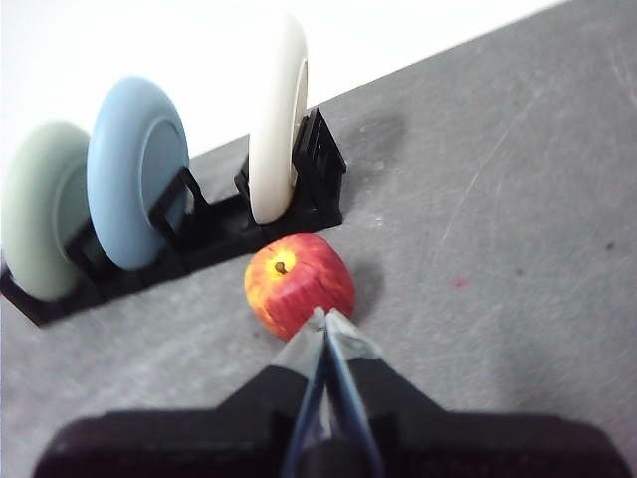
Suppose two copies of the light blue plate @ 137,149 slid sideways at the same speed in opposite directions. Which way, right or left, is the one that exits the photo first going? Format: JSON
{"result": "left"}

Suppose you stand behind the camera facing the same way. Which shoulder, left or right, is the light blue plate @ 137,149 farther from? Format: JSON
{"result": "right"}

